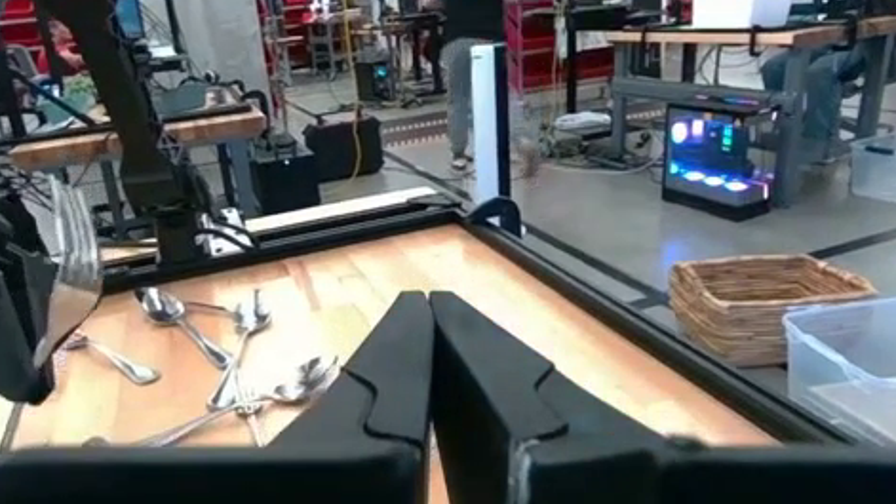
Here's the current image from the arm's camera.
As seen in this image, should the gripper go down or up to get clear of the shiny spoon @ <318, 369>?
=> Up
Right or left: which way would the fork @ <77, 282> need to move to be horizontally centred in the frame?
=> Right
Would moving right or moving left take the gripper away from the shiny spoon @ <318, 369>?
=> Right
